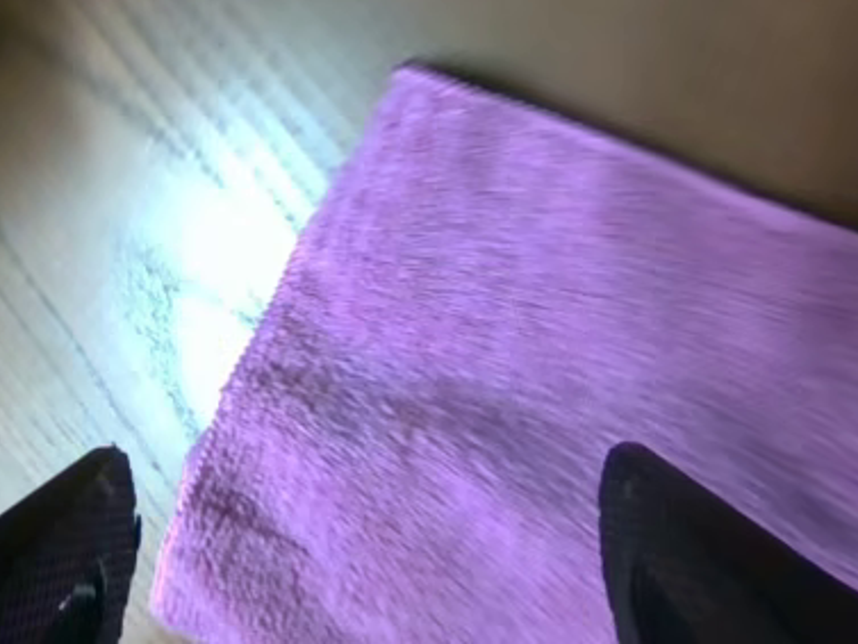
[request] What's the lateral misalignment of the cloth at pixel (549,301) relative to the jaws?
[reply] With respect to the gripper tips, the lateral displacement of the cloth at pixel (549,301) is 47 millimeters right.
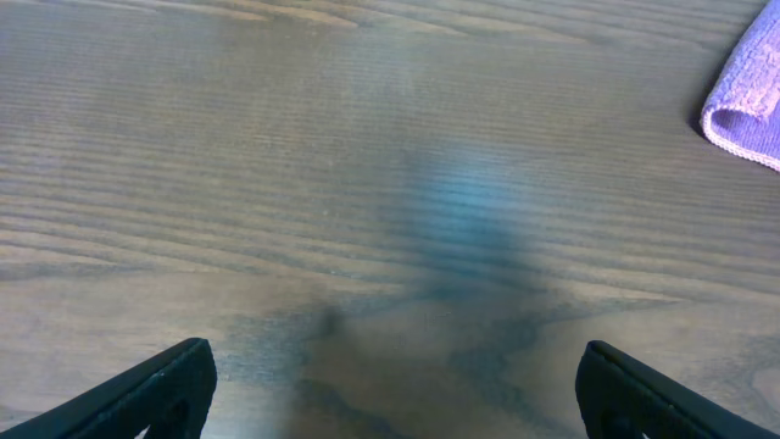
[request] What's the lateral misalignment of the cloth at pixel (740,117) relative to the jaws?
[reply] With respect to the gripper tips, the lateral displacement of the cloth at pixel (740,117) is 214 millimeters right.
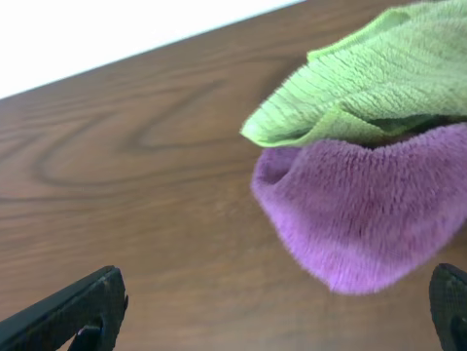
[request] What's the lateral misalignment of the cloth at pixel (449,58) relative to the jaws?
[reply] With respect to the gripper tips, the lateral displacement of the cloth at pixel (449,58) is 91 millimeters right.
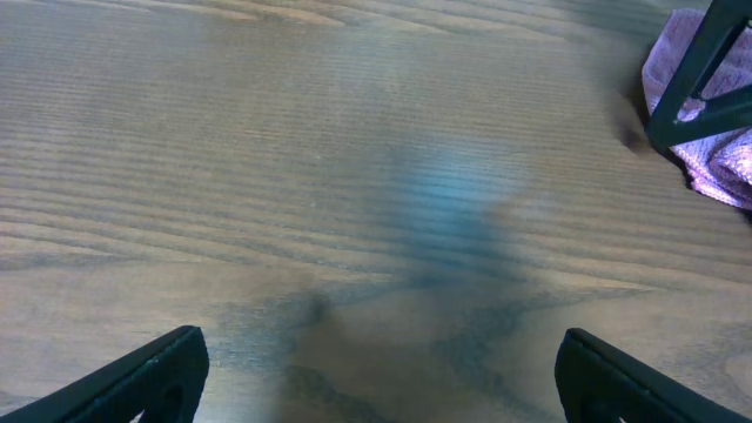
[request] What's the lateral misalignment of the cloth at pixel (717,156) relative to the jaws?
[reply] With respect to the gripper tips, the lateral displacement of the cloth at pixel (717,156) is 186 millimeters right.
